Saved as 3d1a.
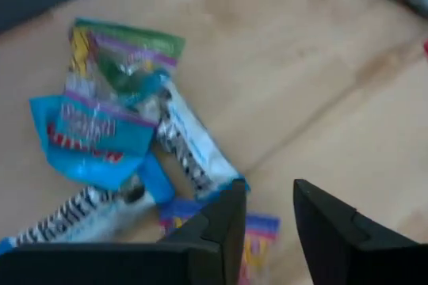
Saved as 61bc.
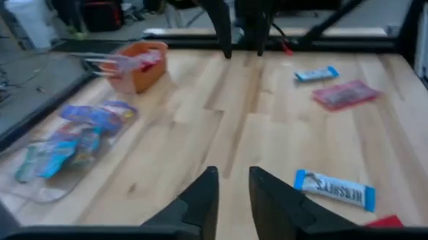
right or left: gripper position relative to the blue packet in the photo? left
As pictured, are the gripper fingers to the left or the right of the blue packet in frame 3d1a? right
